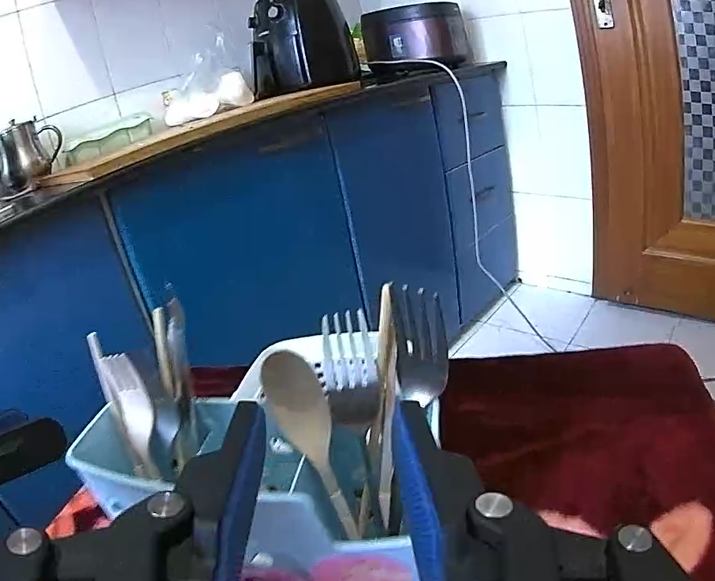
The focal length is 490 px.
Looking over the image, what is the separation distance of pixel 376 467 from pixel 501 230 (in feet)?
4.70

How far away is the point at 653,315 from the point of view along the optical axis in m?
1.35

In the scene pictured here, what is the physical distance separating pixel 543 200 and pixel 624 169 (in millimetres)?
328

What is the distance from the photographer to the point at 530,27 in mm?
1246

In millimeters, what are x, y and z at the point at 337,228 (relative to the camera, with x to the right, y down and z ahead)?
(-40, -129, 998)

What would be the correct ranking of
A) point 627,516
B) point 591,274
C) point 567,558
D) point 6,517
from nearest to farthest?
point 567,558 → point 627,516 → point 6,517 → point 591,274

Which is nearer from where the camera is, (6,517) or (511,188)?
(6,517)

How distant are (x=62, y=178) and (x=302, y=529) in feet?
2.44

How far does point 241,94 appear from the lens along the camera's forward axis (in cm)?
100.5

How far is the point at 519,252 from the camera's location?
1.66 metres

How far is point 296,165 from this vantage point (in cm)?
89.0

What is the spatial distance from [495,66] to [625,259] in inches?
28.28

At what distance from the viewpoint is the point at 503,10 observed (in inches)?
50.10

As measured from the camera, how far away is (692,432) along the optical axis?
30.7 cm

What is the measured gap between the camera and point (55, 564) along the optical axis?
0.06 metres

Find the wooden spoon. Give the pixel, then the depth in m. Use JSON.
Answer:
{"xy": [301, 400], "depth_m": 0.224}

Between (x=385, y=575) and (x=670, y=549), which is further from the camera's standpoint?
(x=670, y=549)

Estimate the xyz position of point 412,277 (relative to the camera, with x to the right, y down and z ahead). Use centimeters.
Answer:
(14.0, -3.4, 122.3)
